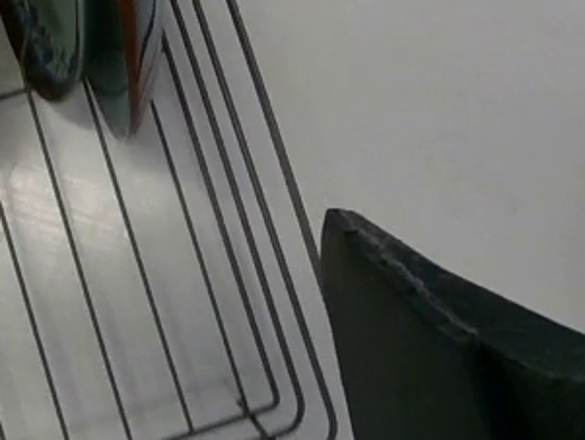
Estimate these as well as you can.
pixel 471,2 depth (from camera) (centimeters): 45
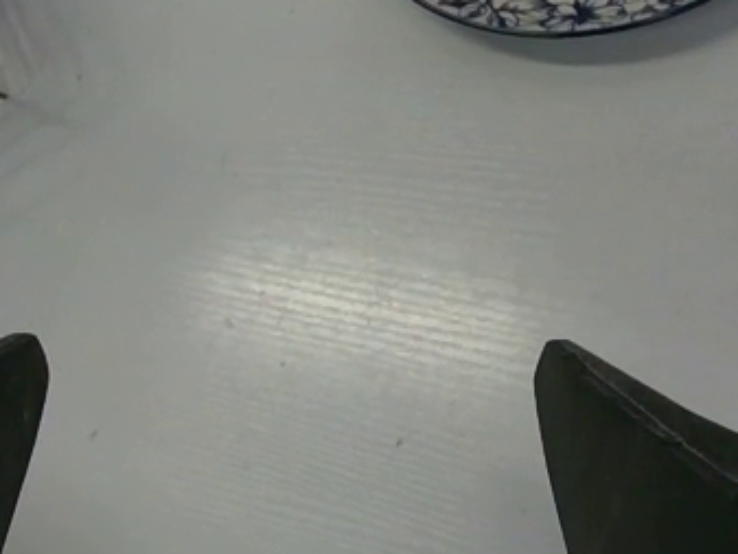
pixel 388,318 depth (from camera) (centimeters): 35
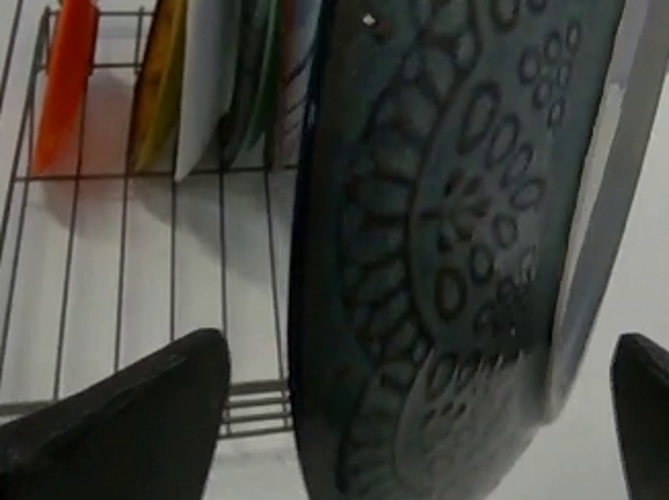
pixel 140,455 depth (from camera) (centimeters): 11
